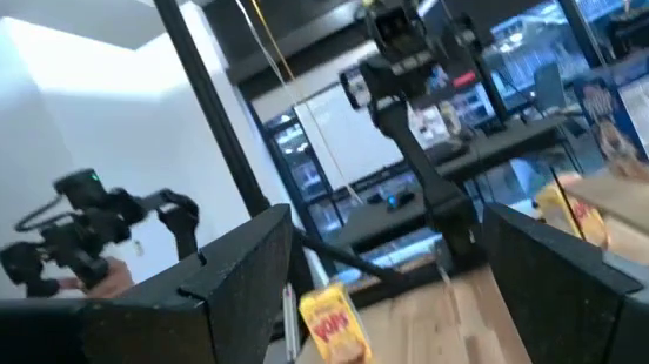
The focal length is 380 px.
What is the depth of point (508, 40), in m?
3.358
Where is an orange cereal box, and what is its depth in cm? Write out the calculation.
Pixel: (326, 307)
Opposite edges: (314, 339), (358, 319)
Apparent size = √((358 − 314)² + (339 − 319)²) = 48 px
True size ≈ 7.6 cm
Distance from the camera = focal length × true size ÷ apparent size = 380 × 7.6 ÷ 48 = 60.2 cm
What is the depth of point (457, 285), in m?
0.707
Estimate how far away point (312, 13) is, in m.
3.621
